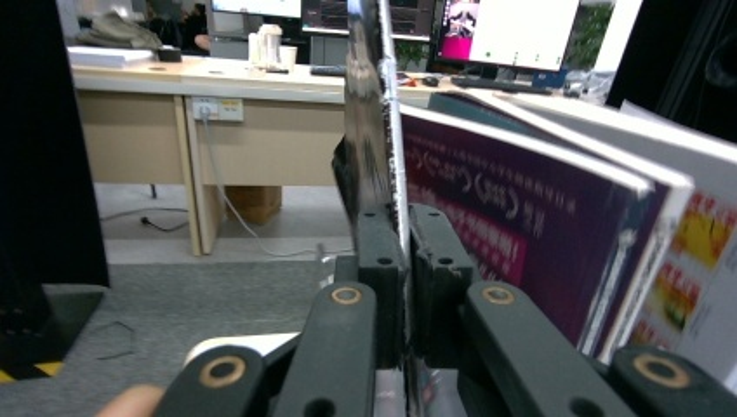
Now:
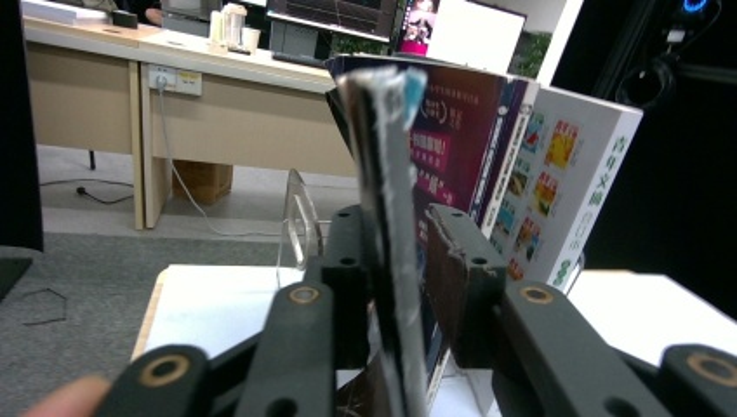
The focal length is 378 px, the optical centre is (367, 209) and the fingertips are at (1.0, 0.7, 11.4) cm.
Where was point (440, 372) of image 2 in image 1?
out of view
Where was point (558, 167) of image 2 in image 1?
[700, 263]
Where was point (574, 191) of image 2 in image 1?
[732, 311]
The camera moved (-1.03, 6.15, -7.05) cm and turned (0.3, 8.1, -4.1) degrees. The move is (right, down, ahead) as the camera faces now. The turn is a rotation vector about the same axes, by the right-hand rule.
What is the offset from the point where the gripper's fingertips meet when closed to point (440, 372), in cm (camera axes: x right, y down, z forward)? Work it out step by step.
Same point in image 1: out of view, so can't triangulate
Estimated depth ≈ 27.1 cm
Right of the camera = (x - centre x) * depth / focal length = (440 - 367) * 27.1 / 378 = 5.2 cm
Down from the camera = (y - centre y) * depth / focal length = (372 - 209) * 27.1 / 378 = 11.7 cm
Offset = (right, down, depth) - fingertips = (5.2, 11.7, 27.1) - (1.0, 0.7, 11.4) = (4.2, 11.0, 15.7) cm
Between the fingers? no
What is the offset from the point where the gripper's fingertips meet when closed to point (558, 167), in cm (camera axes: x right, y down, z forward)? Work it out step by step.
Same point in image 1: (700, 263)
Lens distortion: small
Corrected for the turn = (700, 263) rotated by (-0.3, -8.1, 4.1) degrees = (611, 279)
Disparity in y = 279 - 167 = 112 px
Pixels from centre = 279 - 209 = 70 px
Depth = (focal length * move down - pixels from centre * move ahead) / disparity = (378 * 6.15 - 70 * (-7.05)) / 112 = (2324.7 - (-493.5)) / 112 = 2818.2 / 112 = 25.2 cm
Right of the camera = (x - centre x) * depth / focal length = (558 - 367) * 25.2 / 378 = 12.7 cm
Down from the camera = (y - centre y) * depth / focal length = (167 - 209) * 25.2 / 378 = -2.8 cm
Offset = (right, down, depth) - fingertips = (12.7, -2.8, 25.2) - (1.0, 0.7, 11.4) = (11.7, -3.5, 13.8) cm
Between the fingers? no
